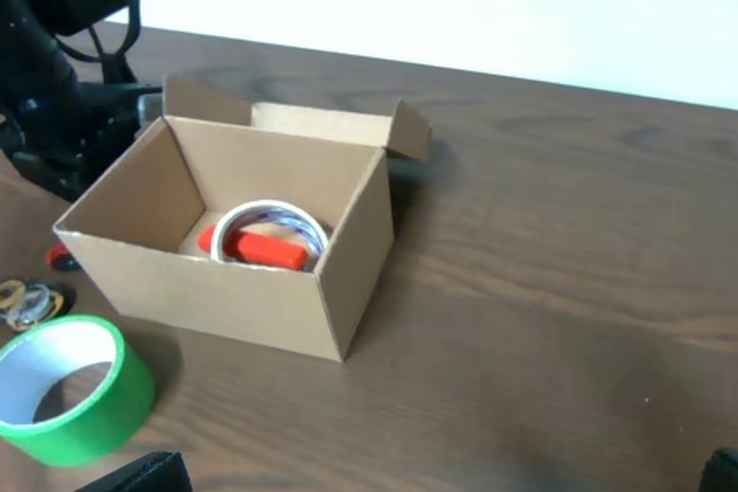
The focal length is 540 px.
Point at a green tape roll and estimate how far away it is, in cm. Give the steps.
Location: (76, 340)
Opposite edges: (13, 340), (119, 446)
Size in the image = sqrt((119 - 13)^2 + (446 - 340)^2) = 150 px
Actual size ≈ 10.0 cm
Distance from the camera = focal length * actual size / size in the image = 540 * 10.0 / 150 = 36.0 cm
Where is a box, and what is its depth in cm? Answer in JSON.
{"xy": [231, 151], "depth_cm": 44.2}
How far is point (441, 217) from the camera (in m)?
0.499
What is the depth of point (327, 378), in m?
0.392
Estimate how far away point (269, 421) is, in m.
0.370
